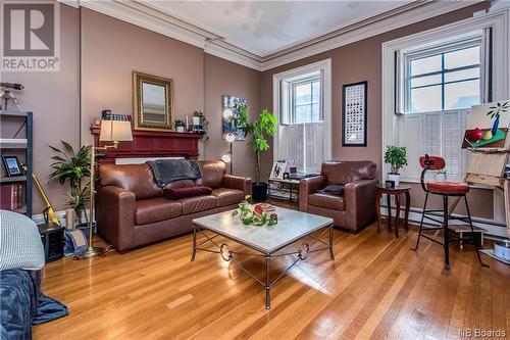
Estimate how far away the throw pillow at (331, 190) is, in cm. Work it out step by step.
Endpoints: (319, 190), (343, 193)
True size ≈ 34.0 cm
Size in the image = √((343 - 319)² + (193 - 190)²) = 24 px
Focal length ≈ 250 px
Distance = focal length × true size / size in the image = 250 × 34.0 / 24 = 354.2 cm
